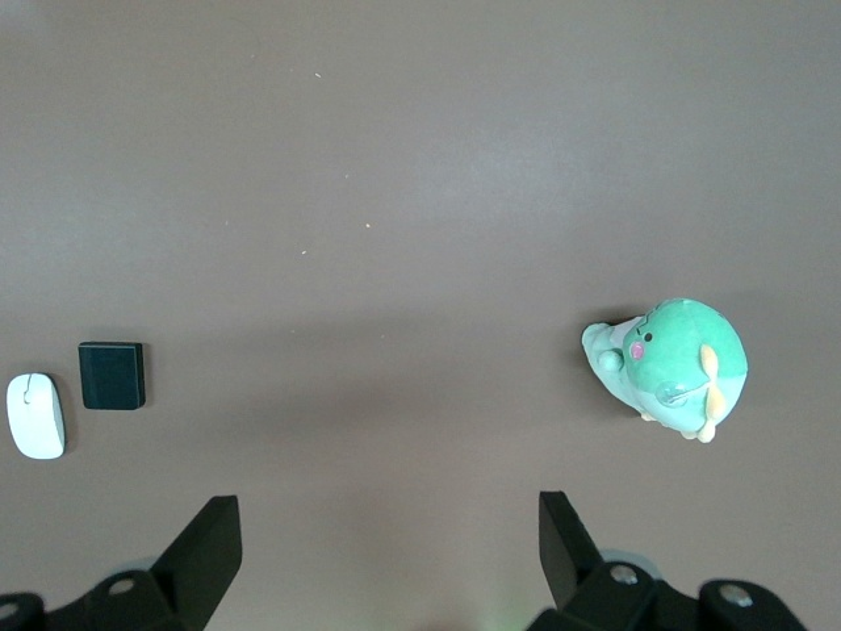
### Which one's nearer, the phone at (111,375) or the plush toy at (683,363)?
the plush toy

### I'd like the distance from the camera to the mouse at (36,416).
about 63.3 cm

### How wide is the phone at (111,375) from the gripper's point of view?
about 7.8 cm

